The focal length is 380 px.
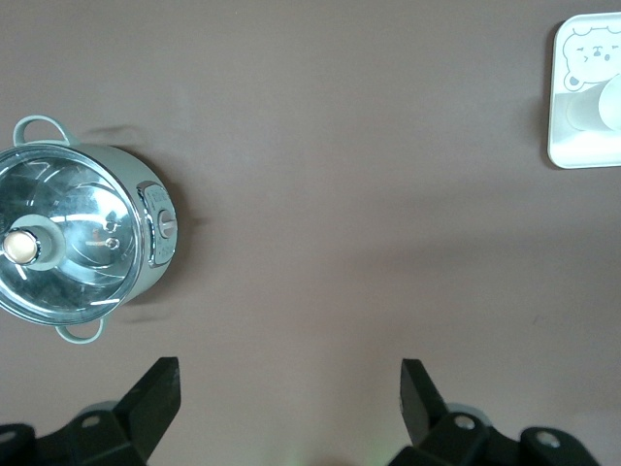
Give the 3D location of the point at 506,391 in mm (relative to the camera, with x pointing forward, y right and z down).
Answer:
(665, 345, 275)

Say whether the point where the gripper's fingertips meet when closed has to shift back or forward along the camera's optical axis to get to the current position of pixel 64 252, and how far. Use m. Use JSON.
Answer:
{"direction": "forward", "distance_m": 0.302}

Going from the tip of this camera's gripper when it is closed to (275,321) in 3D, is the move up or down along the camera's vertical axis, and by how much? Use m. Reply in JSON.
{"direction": "down", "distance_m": 0.083}

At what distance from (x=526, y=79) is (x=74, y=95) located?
0.702 metres

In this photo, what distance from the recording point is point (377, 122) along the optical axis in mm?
587

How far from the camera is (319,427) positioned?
0.681 meters

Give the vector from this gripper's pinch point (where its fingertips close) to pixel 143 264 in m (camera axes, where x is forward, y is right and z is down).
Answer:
(0.335, -0.217, -0.026)

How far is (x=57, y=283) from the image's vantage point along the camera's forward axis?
52.7 cm

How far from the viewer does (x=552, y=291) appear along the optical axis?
63.2 centimetres

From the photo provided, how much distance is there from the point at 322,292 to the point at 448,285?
21.3 centimetres

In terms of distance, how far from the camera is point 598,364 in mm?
654

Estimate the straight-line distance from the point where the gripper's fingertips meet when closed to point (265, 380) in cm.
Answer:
54.1

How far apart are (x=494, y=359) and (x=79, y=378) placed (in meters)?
0.738

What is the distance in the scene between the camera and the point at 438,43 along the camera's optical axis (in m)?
0.565

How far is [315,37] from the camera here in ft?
1.853

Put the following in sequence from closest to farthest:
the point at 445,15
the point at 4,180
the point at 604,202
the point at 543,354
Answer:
the point at 4,180 → the point at 445,15 → the point at 604,202 → the point at 543,354

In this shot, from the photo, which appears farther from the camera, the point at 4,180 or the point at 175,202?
the point at 175,202

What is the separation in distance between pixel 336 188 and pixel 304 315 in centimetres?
22.0

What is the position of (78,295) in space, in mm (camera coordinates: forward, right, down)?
(526, -332, 82)

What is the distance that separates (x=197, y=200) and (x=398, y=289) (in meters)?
0.363

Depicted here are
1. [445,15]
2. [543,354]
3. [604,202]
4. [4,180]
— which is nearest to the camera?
[4,180]

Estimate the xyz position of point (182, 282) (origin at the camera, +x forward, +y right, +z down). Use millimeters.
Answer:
(635, -221, 76)

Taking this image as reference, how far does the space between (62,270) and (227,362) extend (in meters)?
0.299

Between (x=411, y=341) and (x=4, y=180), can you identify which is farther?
(x=411, y=341)

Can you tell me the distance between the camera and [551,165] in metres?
0.596

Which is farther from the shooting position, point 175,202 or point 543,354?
point 543,354

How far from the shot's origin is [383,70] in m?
0.573
